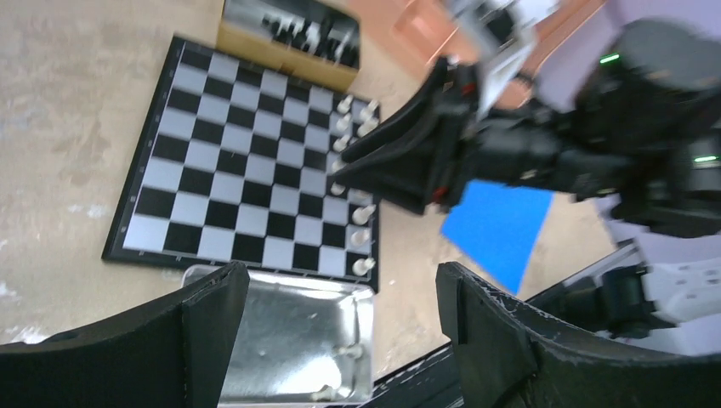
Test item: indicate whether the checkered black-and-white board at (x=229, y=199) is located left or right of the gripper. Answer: That's left.
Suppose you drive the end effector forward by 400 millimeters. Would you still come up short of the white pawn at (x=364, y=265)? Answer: No
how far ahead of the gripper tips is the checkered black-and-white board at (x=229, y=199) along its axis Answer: 7.5 inches or so.
